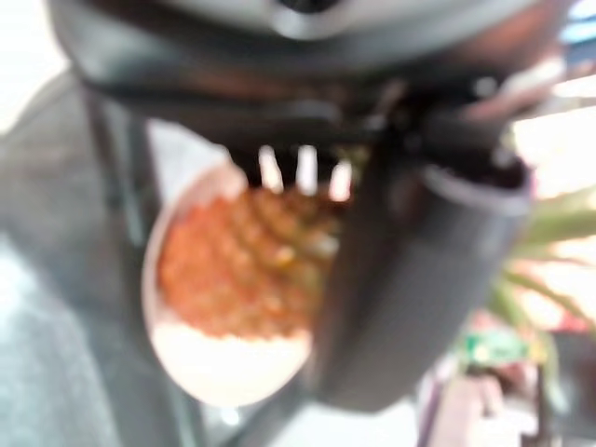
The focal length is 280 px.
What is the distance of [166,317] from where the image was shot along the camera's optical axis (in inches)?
6.16

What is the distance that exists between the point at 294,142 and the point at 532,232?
105 millimetres

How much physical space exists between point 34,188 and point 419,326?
0.706 ft

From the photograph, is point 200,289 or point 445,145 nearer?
point 445,145

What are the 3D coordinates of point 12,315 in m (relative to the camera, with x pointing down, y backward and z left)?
(0.044, -0.152, 0.164)

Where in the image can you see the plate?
[223, 372]

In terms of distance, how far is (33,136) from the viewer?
0.551 ft

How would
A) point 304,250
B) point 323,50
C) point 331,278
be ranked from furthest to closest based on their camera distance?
point 304,250 > point 331,278 > point 323,50

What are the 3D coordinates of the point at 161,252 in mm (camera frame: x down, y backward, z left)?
(11, -161, 86)

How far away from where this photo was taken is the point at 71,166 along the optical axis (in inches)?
6.71

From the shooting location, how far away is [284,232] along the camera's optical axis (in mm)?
119

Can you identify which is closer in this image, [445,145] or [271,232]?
[445,145]

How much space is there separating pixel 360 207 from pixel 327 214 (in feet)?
0.182

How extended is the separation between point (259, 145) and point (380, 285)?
0.049 metres

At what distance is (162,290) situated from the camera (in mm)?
156

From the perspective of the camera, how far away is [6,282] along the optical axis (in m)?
0.152

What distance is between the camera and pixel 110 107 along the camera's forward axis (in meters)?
0.179

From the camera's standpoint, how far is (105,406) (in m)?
0.174

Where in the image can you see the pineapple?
(233,271)
